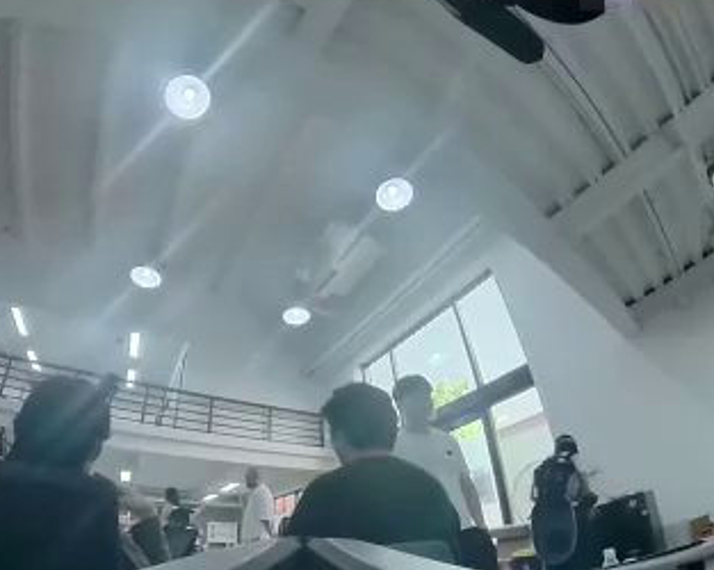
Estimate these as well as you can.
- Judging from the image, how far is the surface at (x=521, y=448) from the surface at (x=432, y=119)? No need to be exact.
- 3.9 metres
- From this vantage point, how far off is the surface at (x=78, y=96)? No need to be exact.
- 3.6 metres
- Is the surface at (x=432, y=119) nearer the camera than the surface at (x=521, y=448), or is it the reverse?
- the surface at (x=432, y=119)
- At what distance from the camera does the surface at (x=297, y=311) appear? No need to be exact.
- 6.2 metres
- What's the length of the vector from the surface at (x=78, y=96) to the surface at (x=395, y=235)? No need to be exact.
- 5.0 metres
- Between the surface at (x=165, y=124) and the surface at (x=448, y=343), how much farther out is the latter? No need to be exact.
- 1.2 metres
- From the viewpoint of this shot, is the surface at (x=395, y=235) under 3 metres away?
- no
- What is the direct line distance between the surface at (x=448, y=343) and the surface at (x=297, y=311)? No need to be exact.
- 2.7 metres
